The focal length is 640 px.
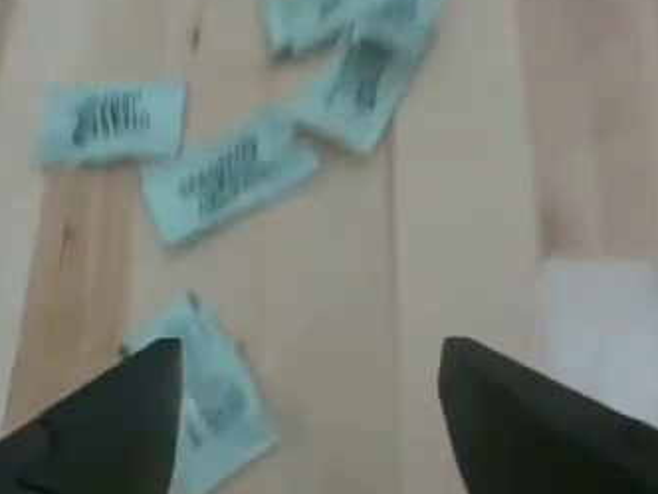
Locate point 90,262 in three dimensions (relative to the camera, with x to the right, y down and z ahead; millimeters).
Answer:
(-85, 6, 219)

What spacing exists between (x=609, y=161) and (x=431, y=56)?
0.222 feet

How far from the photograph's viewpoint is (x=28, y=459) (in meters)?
0.061

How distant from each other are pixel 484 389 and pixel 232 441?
118 mm

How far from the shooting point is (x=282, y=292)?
0.677 feet

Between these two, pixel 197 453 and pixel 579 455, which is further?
pixel 197 453

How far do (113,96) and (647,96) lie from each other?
18.5 centimetres

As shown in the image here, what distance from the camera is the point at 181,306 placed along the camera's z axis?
0.209 m

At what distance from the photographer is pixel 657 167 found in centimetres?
20.5

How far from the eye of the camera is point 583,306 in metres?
0.194

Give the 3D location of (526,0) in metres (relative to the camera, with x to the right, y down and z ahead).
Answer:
(0.067, -0.085, 0.232)

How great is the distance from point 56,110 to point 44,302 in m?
0.080

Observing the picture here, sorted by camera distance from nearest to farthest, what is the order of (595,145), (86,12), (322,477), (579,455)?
(579,455) < (322,477) < (595,145) < (86,12)

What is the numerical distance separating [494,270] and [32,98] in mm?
188

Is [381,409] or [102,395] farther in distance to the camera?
[381,409]

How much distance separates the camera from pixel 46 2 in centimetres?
26.5

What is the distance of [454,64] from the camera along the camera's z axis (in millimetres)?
227

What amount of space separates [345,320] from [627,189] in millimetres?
93

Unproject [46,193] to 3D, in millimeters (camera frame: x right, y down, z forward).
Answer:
(-107, -20, 232)

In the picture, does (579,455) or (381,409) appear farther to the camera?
(381,409)

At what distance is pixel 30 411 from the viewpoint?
7.99 inches

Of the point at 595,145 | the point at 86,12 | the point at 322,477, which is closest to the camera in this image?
the point at 322,477

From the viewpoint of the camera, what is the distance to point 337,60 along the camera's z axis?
0.234 metres
